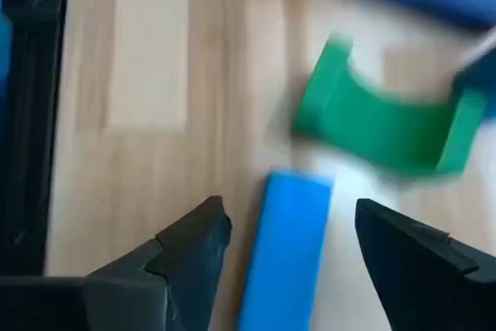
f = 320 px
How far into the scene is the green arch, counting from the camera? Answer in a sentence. From the look of it, the green arch is 5.0 in from the camera.
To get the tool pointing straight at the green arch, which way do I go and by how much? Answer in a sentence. Depth aside, aligning with the green arch needs a move of 1.4 in to the right and 0.9 in up.
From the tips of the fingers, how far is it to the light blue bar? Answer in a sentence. The separation between the fingertips and the light blue bar measures 0.7 in.
